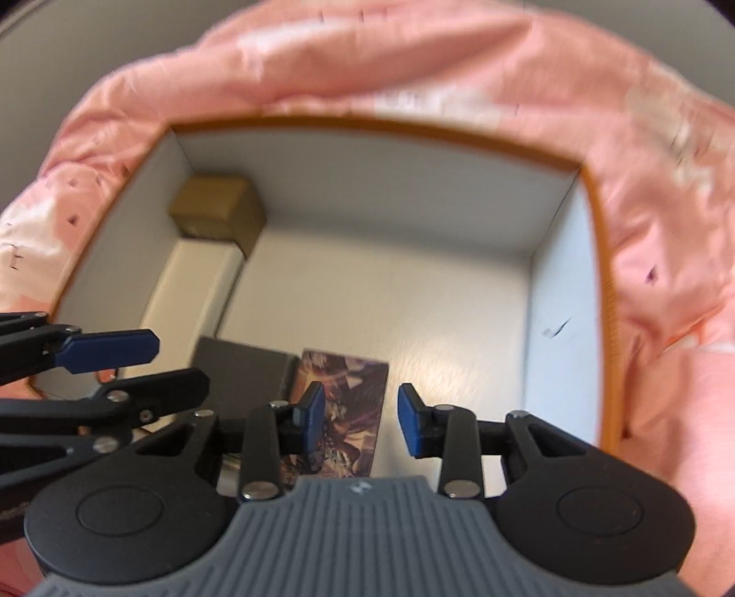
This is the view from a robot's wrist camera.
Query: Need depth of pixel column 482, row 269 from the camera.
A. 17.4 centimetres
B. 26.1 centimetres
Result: B
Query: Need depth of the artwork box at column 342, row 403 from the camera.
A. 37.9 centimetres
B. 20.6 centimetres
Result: B
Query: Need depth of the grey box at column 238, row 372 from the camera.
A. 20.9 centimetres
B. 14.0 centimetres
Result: A
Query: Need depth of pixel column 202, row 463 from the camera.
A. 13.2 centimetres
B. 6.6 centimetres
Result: B
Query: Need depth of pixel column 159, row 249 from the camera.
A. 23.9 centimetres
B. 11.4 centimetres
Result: A
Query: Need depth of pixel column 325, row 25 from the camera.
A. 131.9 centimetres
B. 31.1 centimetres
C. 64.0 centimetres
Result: B
